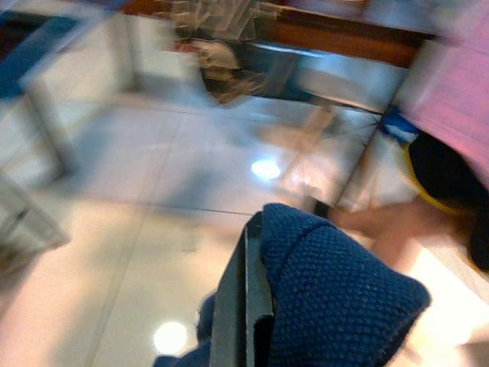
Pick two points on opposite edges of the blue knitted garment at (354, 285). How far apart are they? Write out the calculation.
True size ≈ 3.4 cm
Opposite edges: (270, 285), (422, 285)
Size in pixels = 422 - 270 = 152 px
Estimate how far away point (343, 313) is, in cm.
6.1
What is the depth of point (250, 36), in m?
0.584
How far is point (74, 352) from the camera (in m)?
0.799
